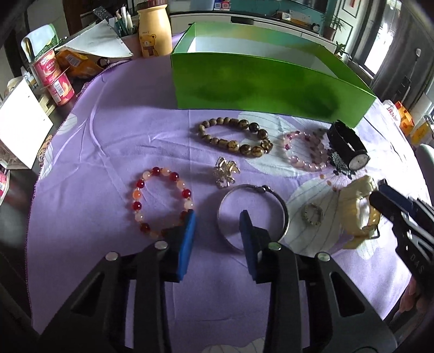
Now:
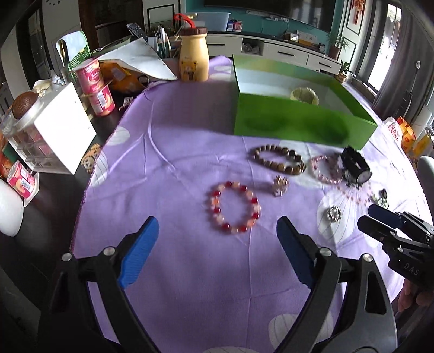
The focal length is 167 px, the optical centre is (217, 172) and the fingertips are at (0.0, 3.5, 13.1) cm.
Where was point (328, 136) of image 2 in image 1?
[310, 107]
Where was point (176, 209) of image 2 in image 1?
[98, 203]
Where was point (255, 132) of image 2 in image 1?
[206, 103]
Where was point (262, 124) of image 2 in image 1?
[215, 92]
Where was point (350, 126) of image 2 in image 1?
[340, 95]
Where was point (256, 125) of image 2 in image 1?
[207, 94]
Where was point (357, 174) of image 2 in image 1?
[349, 158]
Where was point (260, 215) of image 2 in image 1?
[192, 215]
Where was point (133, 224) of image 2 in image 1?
[62, 219]
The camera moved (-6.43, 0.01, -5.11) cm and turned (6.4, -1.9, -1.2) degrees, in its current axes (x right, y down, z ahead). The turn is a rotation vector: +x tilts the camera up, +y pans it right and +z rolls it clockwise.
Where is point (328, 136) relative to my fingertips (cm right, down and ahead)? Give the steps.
Match in image 1: (310, 107)
Lens distortion: too large to triangulate
Estimated depth ~ 23.1 cm
Right of the camera ~ 18.7 cm
Down from the camera ~ -6.0 cm
From the fingertips = (right, down, depth) - fingertips = (18.7, -6.0, 23.1) - (0.0, 3.5, 13.1) = (18.7, -9.5, 10.0) cm
Between the fingers? no
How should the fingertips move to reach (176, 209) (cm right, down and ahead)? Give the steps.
Match in image 1: (98, 203)
Lens distortion: too large to triangulate
Estimated depth ~ 17.7 cm
Right of the camera ~ -4.5 cm
Down from the camera ~ 4.1 cm
From the fingertips = (right, down, depth) - fingertips = (-4.5, 4.1, 17.7) - (0.0, 3.5, 13.1) = (-4.5, 0.6, 4.6) cm
Between the fingers? no
